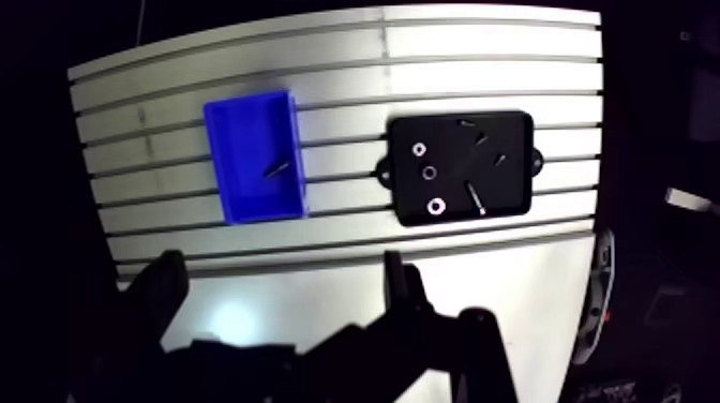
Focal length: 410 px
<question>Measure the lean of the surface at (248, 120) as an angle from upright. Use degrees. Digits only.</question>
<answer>88</answer>
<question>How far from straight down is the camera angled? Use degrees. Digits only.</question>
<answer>18</answer>
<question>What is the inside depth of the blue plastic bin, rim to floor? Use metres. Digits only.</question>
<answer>0.071</answer>
